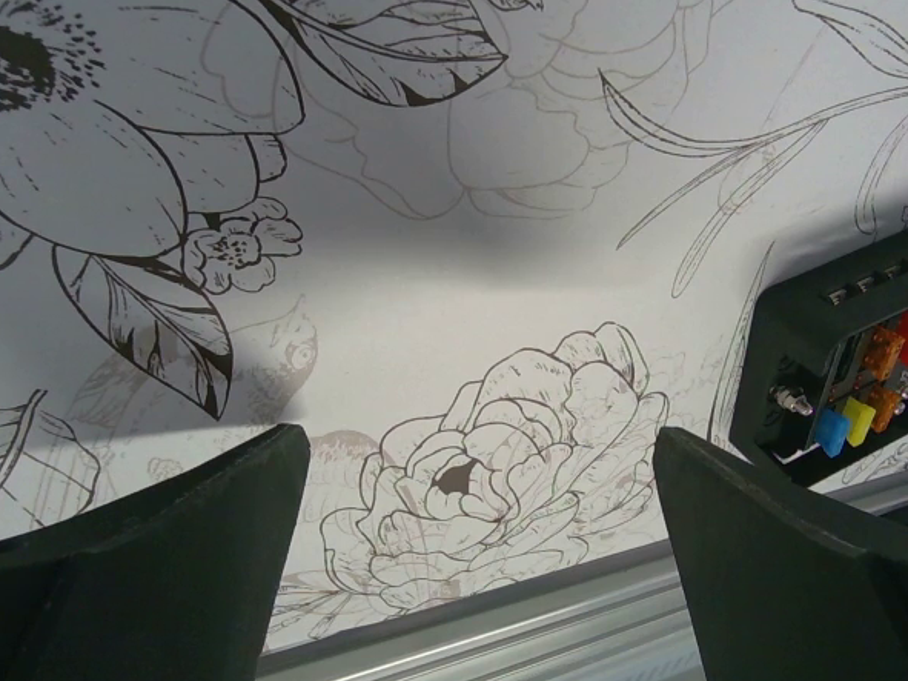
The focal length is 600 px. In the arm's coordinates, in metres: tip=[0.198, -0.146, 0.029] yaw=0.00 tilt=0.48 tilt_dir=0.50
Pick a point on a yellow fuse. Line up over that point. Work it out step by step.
Yellow fuse: pixel (861, 415)
Where the gripper would land: (423, 377)
Gap right in the picture ≈ 0.162 m
Gap up in the picture ≈ -0.049 m
Picture right, in the arm's axes = (cos(yaw), sin(yaw)) = (cos(0.00), sin(0.00)) = (1.000, 0.000)
Picture up, in the arm's axes = (-sin(yaw), cos(yaw)) = (0.000, 1.000)
Move = gap right × picture right + gap up × picture up = 0.162 × (1.000, 0.000) + (-0.049) × (0.000, 1.000) = (0.162, -0.049) m
Target = tip + move = (0.198, -0.146) + (0.162, -0.049) = (0.360, -0.195) m
Distance to move = √(0.162² + (-0.049)²) = 0.169 m
Lined up already (within 0.02 m)? 0.169 ≥ 0.02, so no
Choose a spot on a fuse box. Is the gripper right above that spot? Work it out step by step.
Fuse box: pixel (841, 386)
Where the gripper would land: (423, 377)
Gap right in the picture ≈ 0.153 m
Gap up in the picture ≈ -0.037 m
Picture right, in the arm's axes = (cos(yaw), sin(yaw)) = (cos(0.00), sin(0.00)) = (1.000, 0.000)
Picture up, in the arm's axes = (-sin(yaw), cos(yaw)) = (0.000, 1.000)
Move = gap right × picture right + gap up × picture up = 0.153 × (1.000, 0.000) + (-0.037) × (0.000, 1.000) = (0.153, -0.037) m
Target = tip + move = (0.198, -0.146) + (0.153, -0.037) = (0.351, -0.183) m
Distance to move = √(0.153² + (-0.037)²) = 0.157 m
Lined up (within 0.02 m)? 0.157 ≥ 0.02, so no
